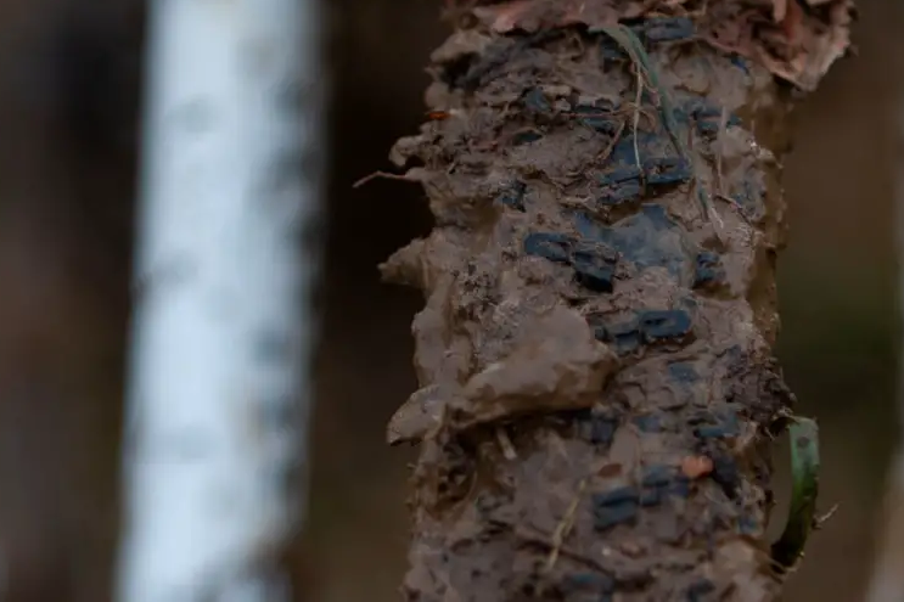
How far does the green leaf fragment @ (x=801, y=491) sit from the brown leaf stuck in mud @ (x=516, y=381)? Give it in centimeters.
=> About 4.8 cm, straight-line.
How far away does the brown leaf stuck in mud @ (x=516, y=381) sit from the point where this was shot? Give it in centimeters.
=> It's 30.1 cm away.
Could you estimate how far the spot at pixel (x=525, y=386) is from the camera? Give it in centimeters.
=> I'd say 30.1 cm.
